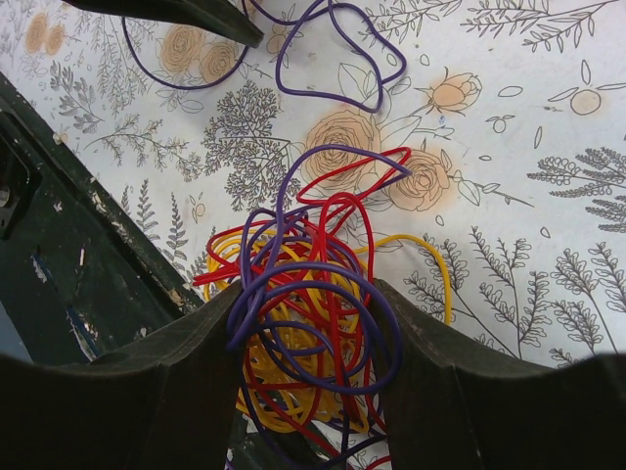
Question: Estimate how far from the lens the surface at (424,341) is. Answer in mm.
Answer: 85 millimetres

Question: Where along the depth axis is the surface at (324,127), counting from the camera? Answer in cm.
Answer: 18.9 centimetres

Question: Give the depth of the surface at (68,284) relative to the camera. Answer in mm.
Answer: 284 millimetres

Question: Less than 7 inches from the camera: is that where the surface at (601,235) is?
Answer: yes

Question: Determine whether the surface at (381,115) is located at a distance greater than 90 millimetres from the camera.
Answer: yes

